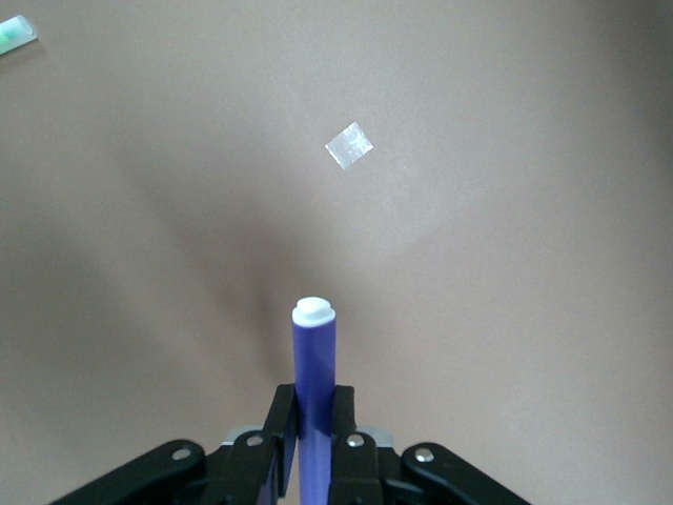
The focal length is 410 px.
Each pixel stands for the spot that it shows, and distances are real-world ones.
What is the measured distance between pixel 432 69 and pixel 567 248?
7.25 inches

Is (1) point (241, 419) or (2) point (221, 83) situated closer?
(2) point (221, 83)

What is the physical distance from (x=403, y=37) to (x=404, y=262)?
172 mm

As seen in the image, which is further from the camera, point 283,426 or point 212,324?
point 212,324

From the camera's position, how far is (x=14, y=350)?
0.33 metres

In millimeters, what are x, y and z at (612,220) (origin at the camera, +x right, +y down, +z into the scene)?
(228, -31, 338)

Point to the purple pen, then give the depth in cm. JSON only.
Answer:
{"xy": [313, 352], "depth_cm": 14.6}

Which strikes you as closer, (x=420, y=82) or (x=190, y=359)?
(x=420, y=82)

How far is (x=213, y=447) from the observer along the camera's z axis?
360 millimetres

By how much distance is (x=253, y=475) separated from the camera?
10.0 cm

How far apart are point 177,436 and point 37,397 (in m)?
0.12

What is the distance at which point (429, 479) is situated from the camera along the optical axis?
0.333ft

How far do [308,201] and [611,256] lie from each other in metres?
0.26

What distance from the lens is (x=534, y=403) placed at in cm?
36.7

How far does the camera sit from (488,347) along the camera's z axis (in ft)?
1.16

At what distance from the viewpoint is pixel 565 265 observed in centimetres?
34.3

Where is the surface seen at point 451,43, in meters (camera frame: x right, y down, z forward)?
(0.084, -0.161, 0.305)

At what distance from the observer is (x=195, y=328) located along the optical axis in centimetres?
33.8

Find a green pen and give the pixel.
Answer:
(14, 36)
